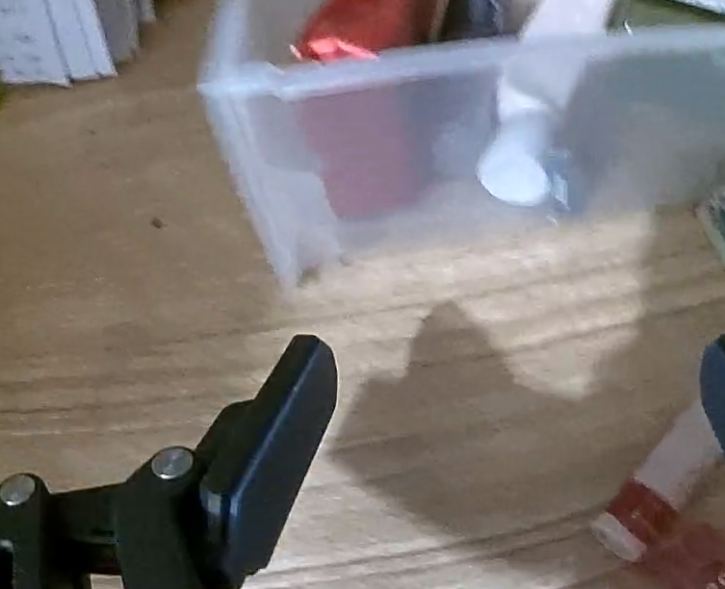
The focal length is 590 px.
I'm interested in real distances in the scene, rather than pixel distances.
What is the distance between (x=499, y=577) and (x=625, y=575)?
0.031 metres

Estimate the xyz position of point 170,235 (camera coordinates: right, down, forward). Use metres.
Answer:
(-0.066, -0.018, 0.195)

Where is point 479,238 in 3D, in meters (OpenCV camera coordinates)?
(0.036, -0.017, 0.179)

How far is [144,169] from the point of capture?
21.2cm

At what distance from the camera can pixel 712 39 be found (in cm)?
10.9

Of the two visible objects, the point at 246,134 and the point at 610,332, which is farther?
the point at 610,332

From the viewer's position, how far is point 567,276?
0.168m

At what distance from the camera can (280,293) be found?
0.179 m

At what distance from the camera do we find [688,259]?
0.165 meters

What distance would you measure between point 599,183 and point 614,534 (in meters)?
0.098

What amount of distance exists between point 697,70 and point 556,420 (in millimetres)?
97

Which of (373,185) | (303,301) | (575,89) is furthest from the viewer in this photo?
(303,301)

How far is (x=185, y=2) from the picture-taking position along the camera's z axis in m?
0.268

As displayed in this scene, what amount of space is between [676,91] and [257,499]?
0.129 meters

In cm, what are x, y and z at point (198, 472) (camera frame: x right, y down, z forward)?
(-2.5, 2.6, 8.1)

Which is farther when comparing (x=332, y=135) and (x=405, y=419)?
(x=405, y=419)

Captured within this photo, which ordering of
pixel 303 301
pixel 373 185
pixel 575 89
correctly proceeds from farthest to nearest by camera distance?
1. pixel 303 301
2. pixel 373 185
3. pixel 575 89

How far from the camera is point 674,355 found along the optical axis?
15.1 centimetres

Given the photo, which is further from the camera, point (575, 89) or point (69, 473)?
point (69, 473)

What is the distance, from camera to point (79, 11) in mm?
210

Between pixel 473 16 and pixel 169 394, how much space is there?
159 mm

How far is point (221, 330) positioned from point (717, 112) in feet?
0.510

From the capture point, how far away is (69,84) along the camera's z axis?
0.794 feet
